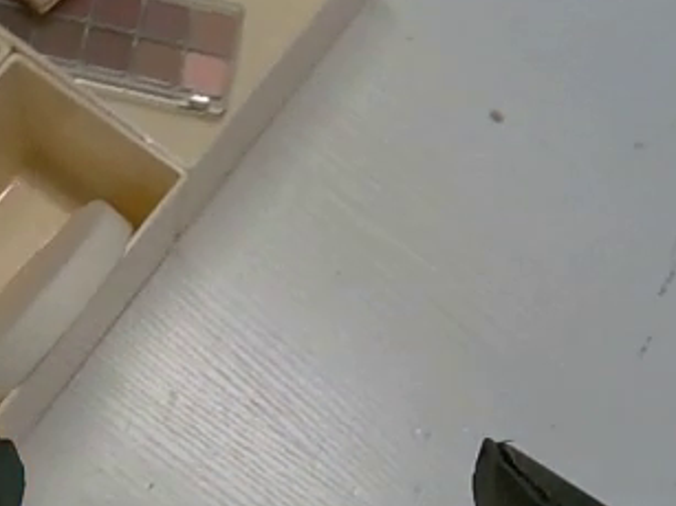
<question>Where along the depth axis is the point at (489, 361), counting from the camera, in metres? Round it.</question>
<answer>0.38 m</answer>
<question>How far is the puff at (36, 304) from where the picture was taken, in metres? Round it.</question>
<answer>0.25 m</answer>
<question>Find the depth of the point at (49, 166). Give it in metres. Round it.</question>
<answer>0.35 m</answer>
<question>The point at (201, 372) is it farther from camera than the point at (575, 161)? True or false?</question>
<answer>false</answer>
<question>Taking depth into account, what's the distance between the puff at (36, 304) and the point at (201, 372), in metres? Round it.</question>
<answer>0.11 m</answer>
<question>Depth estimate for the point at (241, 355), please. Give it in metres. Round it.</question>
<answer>0.35 m</answer>
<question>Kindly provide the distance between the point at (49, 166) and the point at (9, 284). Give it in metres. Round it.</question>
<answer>0.06 m</answer>
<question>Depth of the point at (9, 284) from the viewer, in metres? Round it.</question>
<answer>0.32 m</answer>
